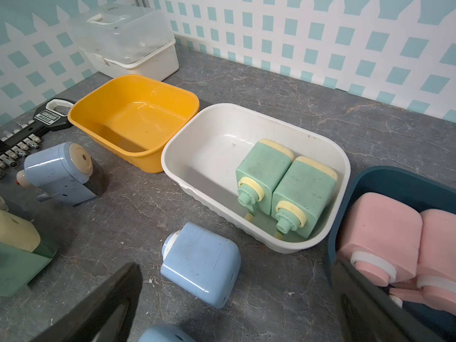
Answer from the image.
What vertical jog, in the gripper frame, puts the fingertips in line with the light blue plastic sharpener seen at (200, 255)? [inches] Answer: 2.6 down
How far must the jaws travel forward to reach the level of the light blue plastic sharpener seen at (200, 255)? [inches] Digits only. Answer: 2.7
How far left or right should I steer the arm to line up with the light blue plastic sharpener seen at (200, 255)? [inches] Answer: 1.3 left
